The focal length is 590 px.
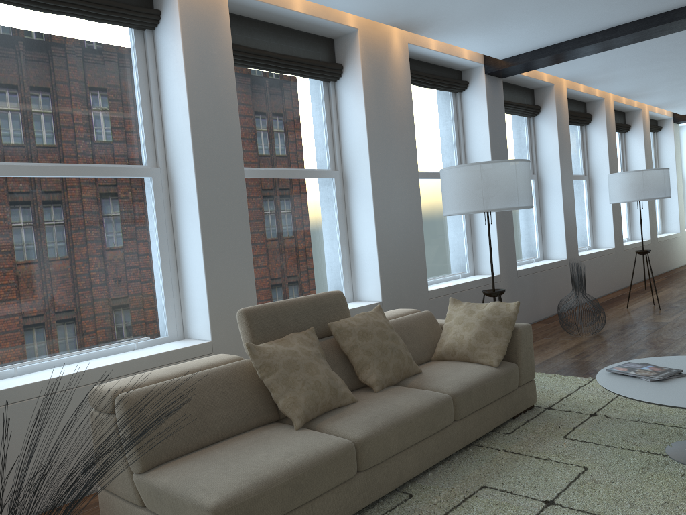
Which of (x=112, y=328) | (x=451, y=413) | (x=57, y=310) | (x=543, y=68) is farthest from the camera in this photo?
(x=543, y=68)

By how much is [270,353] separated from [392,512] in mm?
950

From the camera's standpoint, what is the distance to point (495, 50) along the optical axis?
6.03 m

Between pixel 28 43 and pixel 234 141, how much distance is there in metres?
1.32

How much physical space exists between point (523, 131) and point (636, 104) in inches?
144

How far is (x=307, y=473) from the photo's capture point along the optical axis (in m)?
2.44

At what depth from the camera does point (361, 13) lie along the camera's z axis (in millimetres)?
4668

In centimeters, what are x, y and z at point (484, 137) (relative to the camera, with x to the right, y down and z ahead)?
(158, -133, 662)

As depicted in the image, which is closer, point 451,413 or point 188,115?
point 451,413

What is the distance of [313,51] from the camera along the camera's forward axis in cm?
503

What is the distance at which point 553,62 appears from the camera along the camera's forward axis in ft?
20.6

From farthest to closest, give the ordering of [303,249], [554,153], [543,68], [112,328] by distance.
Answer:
[554,153], [543,68], [303,249], [112,328]

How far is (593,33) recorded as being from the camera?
18.8 feet

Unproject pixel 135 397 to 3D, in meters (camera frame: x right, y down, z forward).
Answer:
(-0.91, 0.61, 2.60)

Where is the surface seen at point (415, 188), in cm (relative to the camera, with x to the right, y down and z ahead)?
(68, -64, 554)

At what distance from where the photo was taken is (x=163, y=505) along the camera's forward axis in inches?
93.4

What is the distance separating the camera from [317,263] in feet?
16.5

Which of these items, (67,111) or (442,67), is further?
(442,67)

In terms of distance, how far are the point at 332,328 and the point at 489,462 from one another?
3.65 ft

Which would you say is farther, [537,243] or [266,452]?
[537,243]

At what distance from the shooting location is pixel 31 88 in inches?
136

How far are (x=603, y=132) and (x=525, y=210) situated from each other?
2536 mm

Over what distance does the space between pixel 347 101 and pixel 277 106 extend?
683 millimetres
